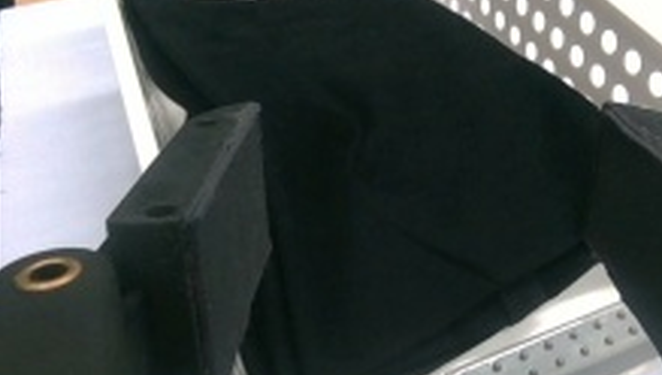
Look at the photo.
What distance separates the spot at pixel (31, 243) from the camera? about 26.7 cm
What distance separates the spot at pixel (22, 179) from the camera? about 29.3 cm
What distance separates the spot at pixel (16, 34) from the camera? about 37.0 cm
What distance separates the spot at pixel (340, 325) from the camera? about 20.4 cm
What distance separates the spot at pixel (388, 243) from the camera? about 22.8 cm
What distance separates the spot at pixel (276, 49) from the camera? about 28.1 cm
